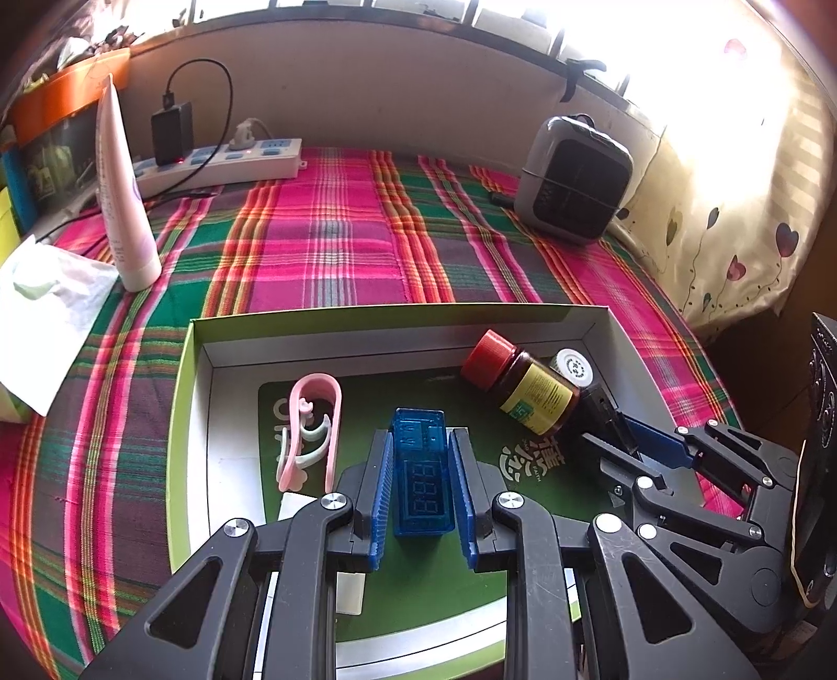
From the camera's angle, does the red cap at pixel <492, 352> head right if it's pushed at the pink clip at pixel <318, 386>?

No.

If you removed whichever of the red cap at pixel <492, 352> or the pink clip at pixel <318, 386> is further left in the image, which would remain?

The red cap.

